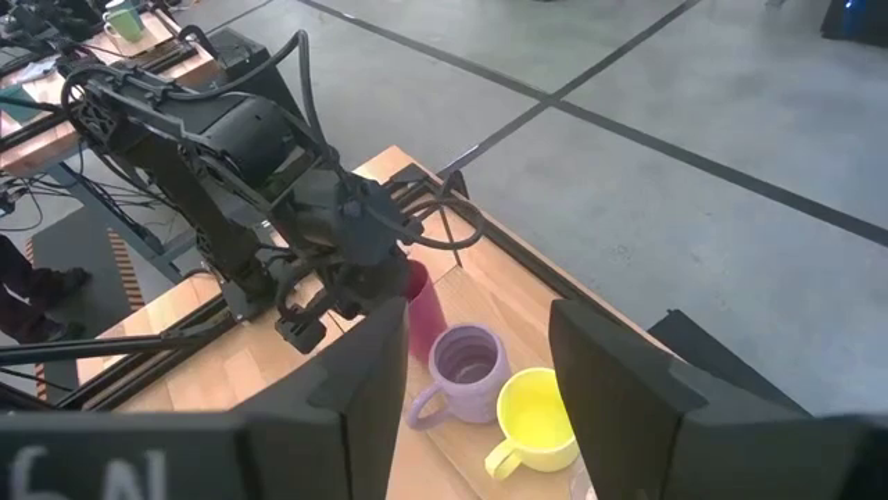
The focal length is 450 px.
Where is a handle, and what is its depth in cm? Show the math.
Position in the image: (501, 463)
Endpoints: (489, 474), (514, 449)
Size in pixels = √((514 - 489)² + (474 - 449)²) = 35 px
Actual size ≈ 3.8 cm
Depth = focal length · actual size / size in pixels = 450 · 3.8 / 35 = 48.9 cm
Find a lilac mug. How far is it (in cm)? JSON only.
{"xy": [469, 368], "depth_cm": 54.0}
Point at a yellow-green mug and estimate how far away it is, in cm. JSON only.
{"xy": [537, 445], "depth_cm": 48.5}
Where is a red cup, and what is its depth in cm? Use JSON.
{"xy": [423, 304], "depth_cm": 54.9}
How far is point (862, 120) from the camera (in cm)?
195.6
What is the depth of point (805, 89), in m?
2.177
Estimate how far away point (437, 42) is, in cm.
348.7
